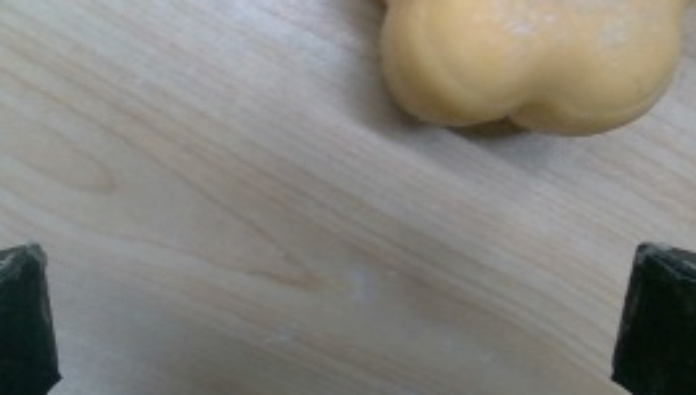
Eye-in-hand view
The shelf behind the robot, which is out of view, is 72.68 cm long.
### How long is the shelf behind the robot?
72.68 cm

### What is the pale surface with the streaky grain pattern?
It looks like a wooden or wood-effect tabletop.

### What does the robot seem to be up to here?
Probably moving to grasp an object

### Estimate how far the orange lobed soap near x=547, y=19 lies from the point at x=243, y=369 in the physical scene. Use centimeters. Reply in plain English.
As the crow flies, the point at x=243, y=369 to the orange lobed soap near x=547, y=19 is 9.7 cm.

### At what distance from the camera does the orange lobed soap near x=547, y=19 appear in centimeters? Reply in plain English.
From where the picture was taken, the orange lobed soap near x=547, y=19 is about 9.8 cm away.

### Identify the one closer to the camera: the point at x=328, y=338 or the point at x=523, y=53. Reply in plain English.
Of the point at x=523, y=53 and the point at x=328, y=338, the one nearer the lens is the point at x=523, y=53.

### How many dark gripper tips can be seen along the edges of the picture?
There are two dark gripper tips.

